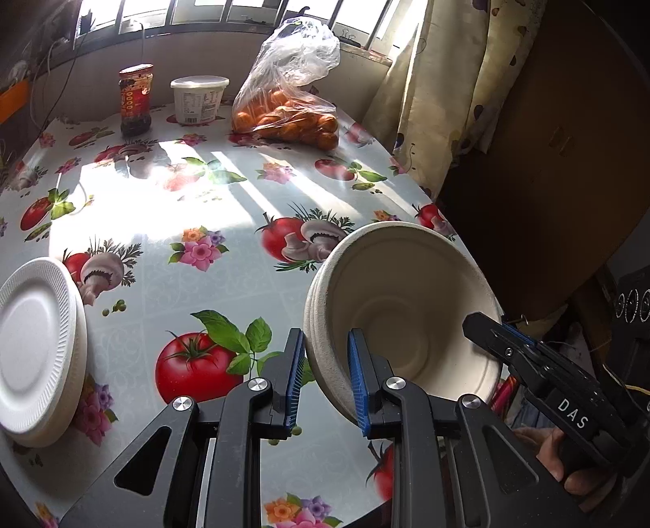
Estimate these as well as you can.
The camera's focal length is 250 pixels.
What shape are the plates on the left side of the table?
Round and shallow
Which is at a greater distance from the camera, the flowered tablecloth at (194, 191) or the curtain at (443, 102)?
the curtain
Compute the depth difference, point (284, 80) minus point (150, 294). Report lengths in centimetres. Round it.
approximately 17 cm
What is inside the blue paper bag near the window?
The bag near the window is clear plastic, not blue paper, and it holds small orange fruits.
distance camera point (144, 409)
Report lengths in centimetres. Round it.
approximately 12 cm
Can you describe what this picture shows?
A black gripper reaches over a table with a tomato-and-flower patterned cloth, holding disposable bowls near some plates, a jar, a tub and a bag of orange fruit.
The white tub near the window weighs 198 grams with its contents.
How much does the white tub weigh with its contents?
The white tub weighs 198 grams with its contents.
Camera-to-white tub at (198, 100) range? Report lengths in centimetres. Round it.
approximately 33 cm
